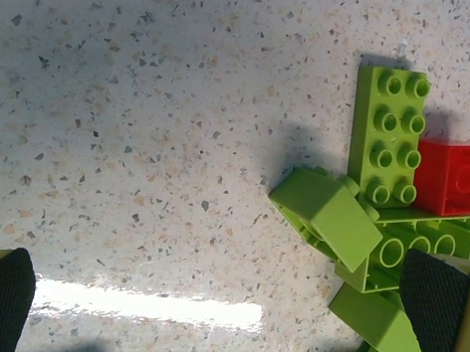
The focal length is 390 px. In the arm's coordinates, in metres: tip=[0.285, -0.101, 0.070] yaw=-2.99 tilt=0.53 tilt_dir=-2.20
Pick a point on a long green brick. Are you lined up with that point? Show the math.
Long green brick: pixel (407, 229)
Going straight down, the gripper lands at: (157, 204)
Error right in the picture ≈ 0.110 m
Error up in the picture ≈ -0.019 m
Picture right, in the arm's axes = (cos(yaw), sin(yaw)) = (cos(-2.99), sin(-2.99)) = (-0.989, -0.151)
Picture up, in the arm's axes = (-sin(yaw), cos(yaw)) = (0.151, -0.989)
Move = error right * picture right + error up * picture up = 0.110 * (-0.989, -0.151) + (-0.019) * (0.151, -0.989) = (-0.112, 0.002) m
New position = tip + move = (0.285, -0.101) + (-0.112, 0.002) = (0.173, -0.099) m
Distance to move = sqrt((-0.112)^2 + 0.002^2) = 0.112 m
Lined up (within 0.02 m)? 0.112 >= 0.02, so no
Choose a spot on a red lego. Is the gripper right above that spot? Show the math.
Red lego: pixel (456, 172)
Going straight down, the gripper lands at: (157, 204)
Error right in the picture ≈ 0.130 m
Error up in the picture ≈ 0.006 m
Picture right, in the arm's axes = (cos(yaw), sin(yaw)) = (cos(-2.99), sin(-2.99)) = (-0.989, -0.151)
Picture up, in the arm's axes = (-sin(yaw), cos(yaw)) = (0.151, -0.989)
Move = error right * picture right + error up * picture up = 0.130 * (-0.989, -0.151) + 0.006 * (0.151, -0.989) = (-0.128, -0.026) m
New position = tip + move = (0.285, -0.101) + (-0.128, -0.026) = (0.157, -0.127) m
Distance to move = sqrt((-0.128)^2 + (-0.026)^2) = 0.131 m
Lined up (within 0.02 m)? 0.131 >= 0.02, so no
